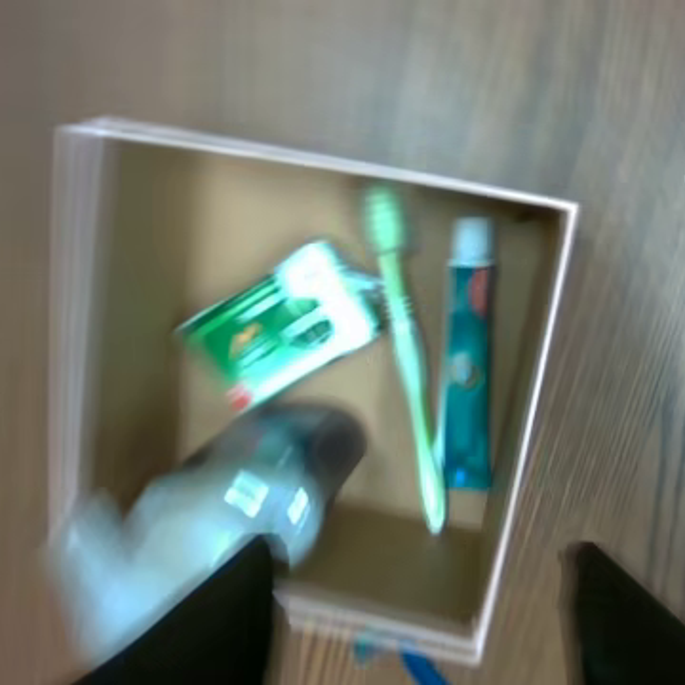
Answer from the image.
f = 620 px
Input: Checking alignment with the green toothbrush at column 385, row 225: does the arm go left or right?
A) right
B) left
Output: B) left
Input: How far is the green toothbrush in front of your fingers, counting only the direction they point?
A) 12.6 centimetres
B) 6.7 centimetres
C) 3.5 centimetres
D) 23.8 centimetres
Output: D) 23.8 centimetres
